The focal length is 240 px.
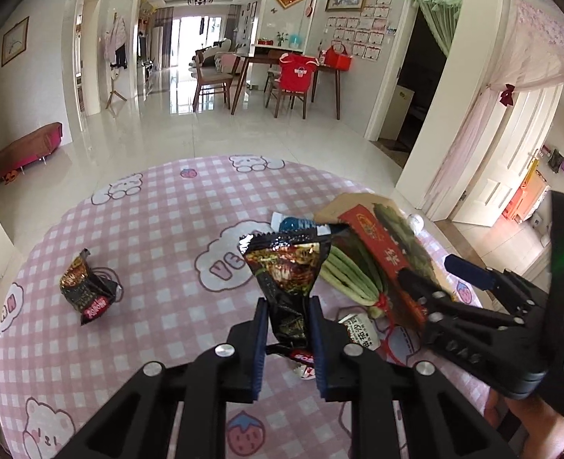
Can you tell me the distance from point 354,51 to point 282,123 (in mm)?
1389

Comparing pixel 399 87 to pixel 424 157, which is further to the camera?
pixel 399 87

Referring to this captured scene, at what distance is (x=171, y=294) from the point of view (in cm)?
17.1

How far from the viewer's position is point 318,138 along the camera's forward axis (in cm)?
225.3

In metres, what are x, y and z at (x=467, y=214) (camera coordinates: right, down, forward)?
(1.586, -0.153, 1.590)

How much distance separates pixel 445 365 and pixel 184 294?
0.235 meters

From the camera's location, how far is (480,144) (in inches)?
42.77

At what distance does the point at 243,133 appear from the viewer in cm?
209.4

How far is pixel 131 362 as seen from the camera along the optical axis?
0.410 ft

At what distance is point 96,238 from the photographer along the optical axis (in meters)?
0.195

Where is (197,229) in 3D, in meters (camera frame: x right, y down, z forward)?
(-0.083, -0.001, 0.226)

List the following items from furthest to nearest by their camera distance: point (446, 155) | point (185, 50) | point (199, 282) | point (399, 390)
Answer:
point (185, 50) → point (446, 155) → point (199, 282) → point (399, 390)

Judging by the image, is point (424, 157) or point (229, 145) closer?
point (424, 157)

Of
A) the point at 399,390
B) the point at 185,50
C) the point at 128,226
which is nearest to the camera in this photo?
the point at 399,390

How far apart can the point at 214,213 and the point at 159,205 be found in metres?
0.067

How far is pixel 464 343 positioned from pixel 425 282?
0.189ft

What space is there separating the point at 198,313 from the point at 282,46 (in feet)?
14.476

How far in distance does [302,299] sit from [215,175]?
23.0cm

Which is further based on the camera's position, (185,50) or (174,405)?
(185,50)

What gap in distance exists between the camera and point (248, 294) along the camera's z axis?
18.4cm

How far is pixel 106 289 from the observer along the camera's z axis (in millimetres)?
144

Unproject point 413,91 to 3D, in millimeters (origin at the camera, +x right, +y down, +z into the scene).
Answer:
(1557, -1688, 2205)

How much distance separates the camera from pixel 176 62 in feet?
12.469
